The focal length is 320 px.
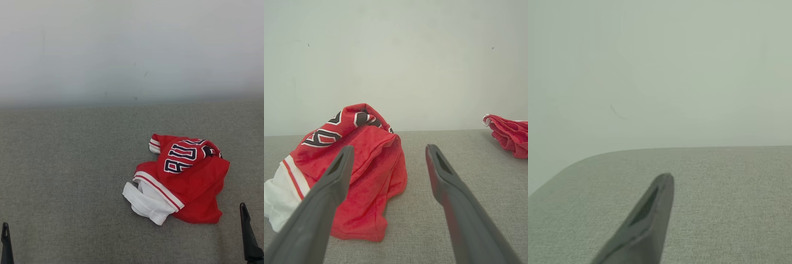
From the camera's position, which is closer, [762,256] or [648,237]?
[648,237]

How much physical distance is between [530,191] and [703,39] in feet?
1.829

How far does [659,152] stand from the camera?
20.38 inches

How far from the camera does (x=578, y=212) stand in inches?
15.43

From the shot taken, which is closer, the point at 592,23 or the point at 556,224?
the point at 556,224

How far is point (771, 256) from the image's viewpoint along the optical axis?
0.251m

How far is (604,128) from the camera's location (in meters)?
0.730

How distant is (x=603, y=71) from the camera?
68.9cm

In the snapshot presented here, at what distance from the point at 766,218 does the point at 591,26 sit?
52.1cm

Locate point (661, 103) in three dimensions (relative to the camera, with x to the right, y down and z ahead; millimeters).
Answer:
(5, -58, 677)

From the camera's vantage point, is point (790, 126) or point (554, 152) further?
point (554, 152)

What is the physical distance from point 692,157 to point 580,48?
0.352 meters

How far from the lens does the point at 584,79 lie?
2.311 ft

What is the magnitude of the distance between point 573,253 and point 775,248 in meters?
0.194

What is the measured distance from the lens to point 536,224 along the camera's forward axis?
1.269ft

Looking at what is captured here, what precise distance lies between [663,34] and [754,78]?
7.50 inches

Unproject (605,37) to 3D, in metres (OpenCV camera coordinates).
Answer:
(-0.100, -0.178, 0.666)

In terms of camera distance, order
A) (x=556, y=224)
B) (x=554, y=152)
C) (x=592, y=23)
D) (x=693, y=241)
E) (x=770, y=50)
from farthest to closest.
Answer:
1. (x=554, y=152)
2. (x=592, y=23)
3. (x=770, y=50)
4. (x=556, y=224)
5. (x=693, y=241)

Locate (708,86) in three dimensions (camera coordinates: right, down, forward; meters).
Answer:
(0.096, -0.092, 0.639)

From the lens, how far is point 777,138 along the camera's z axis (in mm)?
631

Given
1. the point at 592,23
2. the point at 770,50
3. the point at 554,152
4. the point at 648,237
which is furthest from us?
the point at 554,152

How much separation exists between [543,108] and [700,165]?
442 mm

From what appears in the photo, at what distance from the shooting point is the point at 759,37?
0.585m
